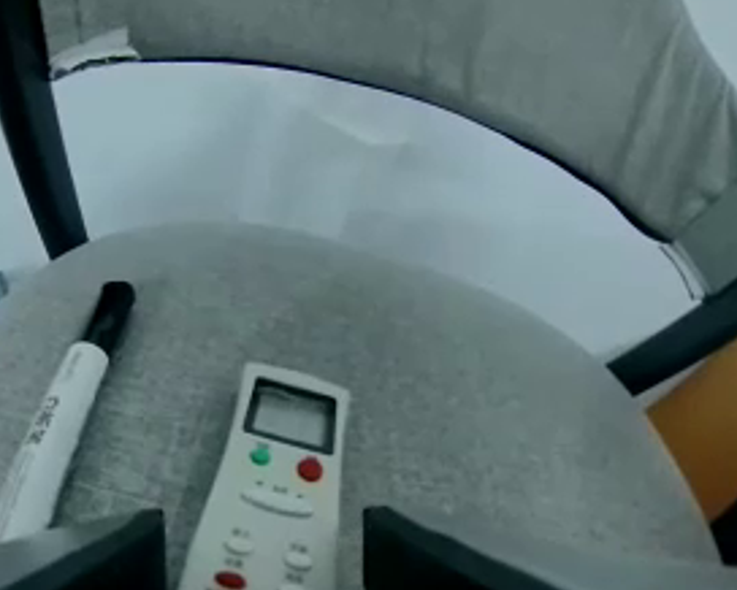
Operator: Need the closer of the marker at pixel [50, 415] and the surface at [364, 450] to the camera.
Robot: the marker at pixel [50, 415]
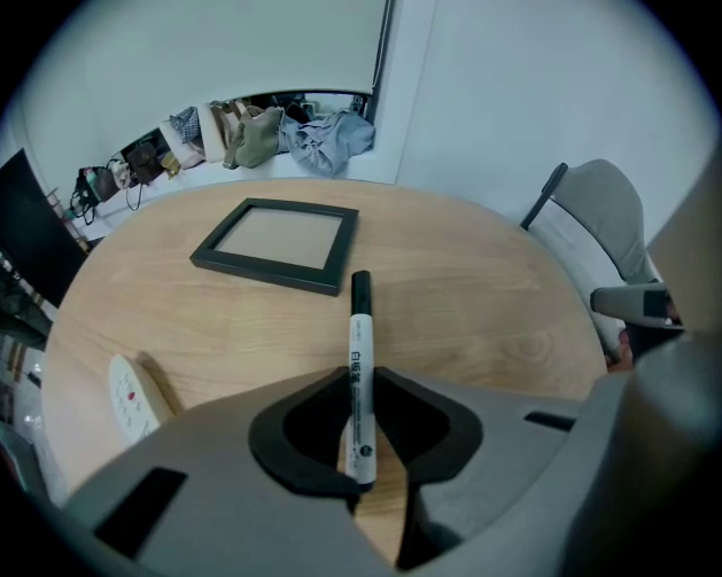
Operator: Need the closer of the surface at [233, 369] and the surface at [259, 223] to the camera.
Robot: the surface at [233, 369]
